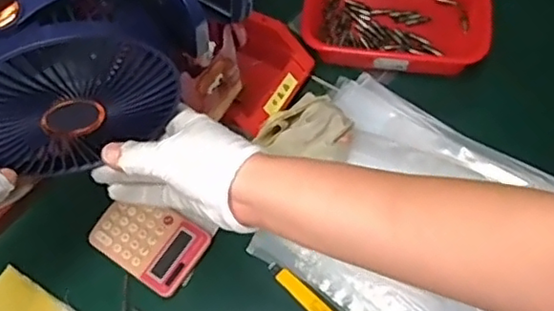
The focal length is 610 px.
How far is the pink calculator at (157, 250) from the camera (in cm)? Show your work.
Opposite edges: (104, 211), (193, 270)
Physical size ≈ 11.1 cm
Apparent size = √((193 − 104)² + (270 − 211)²) = 107 px
Distance = focal length × physical size / apparent size = 610 × 11.1 / 107 = 63.3 cm
